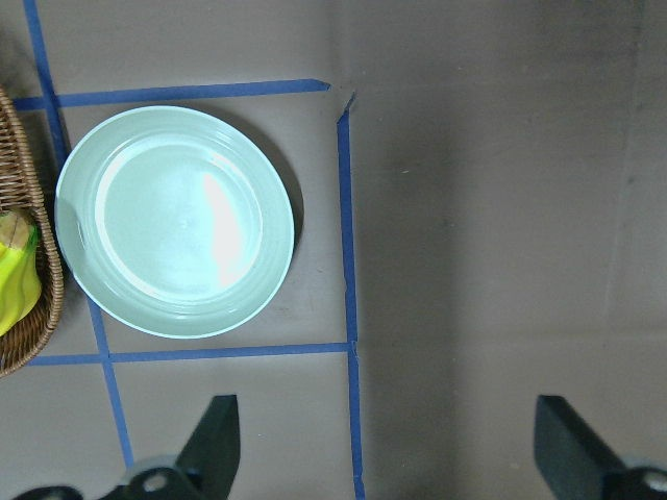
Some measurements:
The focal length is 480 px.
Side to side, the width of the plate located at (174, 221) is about 19.6 cm.
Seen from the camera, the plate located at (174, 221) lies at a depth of 41.7 cm.
